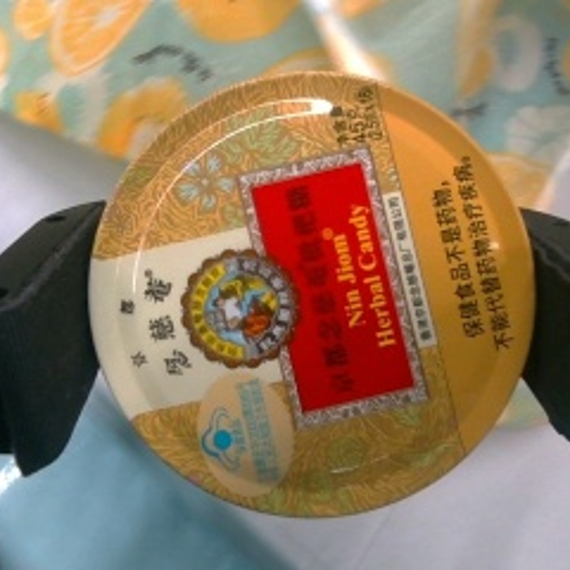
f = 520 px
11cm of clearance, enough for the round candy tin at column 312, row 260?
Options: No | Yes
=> Yes
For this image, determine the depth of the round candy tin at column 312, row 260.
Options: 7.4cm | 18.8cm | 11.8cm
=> 7.4cm
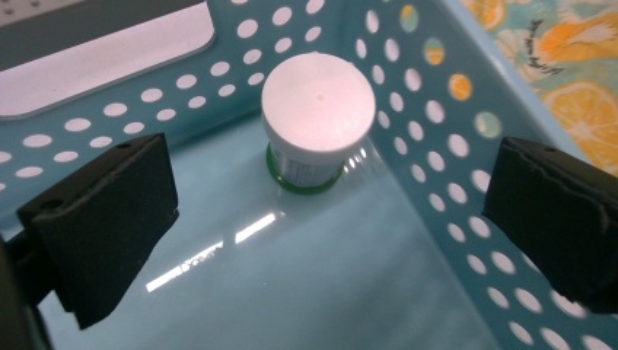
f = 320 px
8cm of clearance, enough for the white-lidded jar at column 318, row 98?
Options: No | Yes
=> Yes
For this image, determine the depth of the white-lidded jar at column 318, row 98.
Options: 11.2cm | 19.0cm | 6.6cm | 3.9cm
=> 11.2cm
